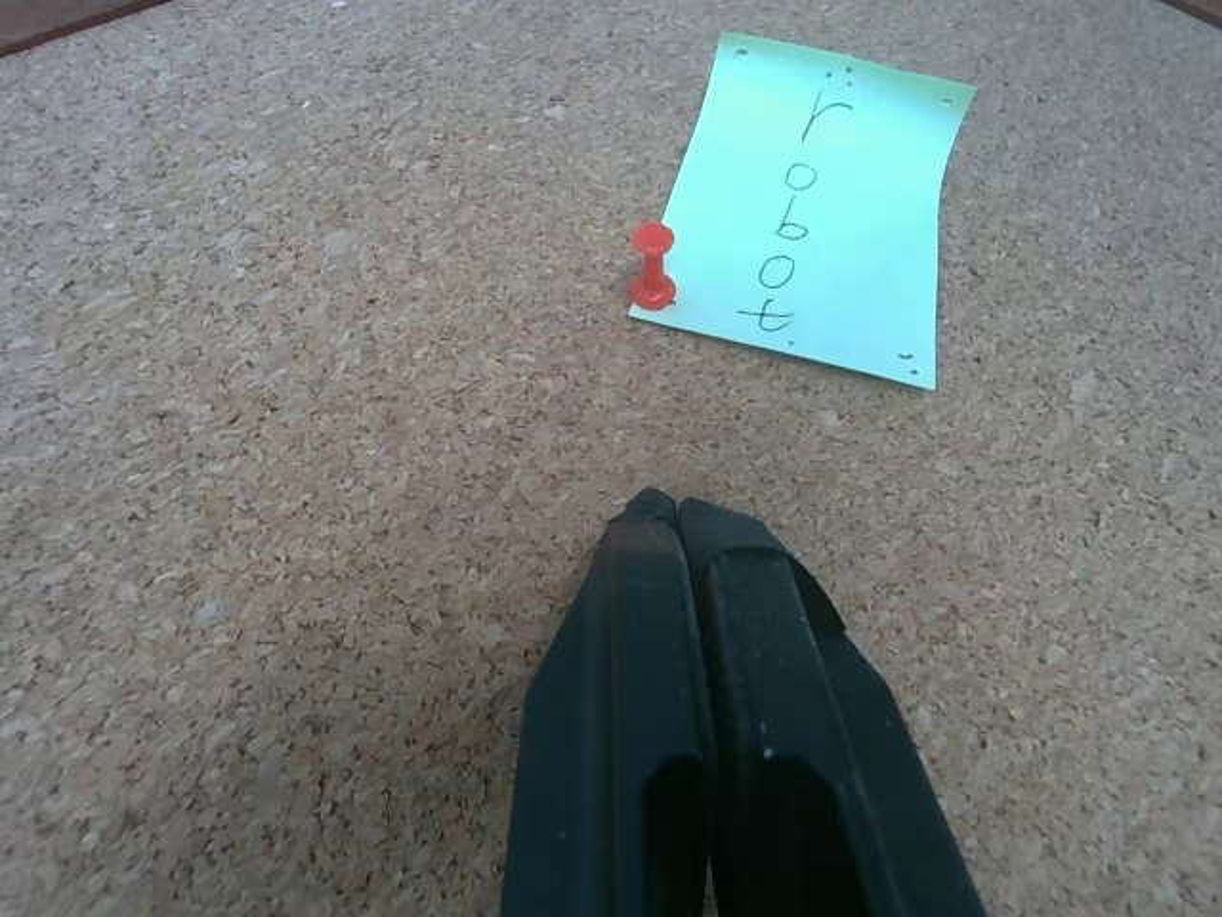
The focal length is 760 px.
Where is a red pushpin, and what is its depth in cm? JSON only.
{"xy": [653, 264], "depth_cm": 12.1}
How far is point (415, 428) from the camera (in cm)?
11.2
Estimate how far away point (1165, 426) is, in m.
0.12
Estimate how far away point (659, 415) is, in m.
0.12
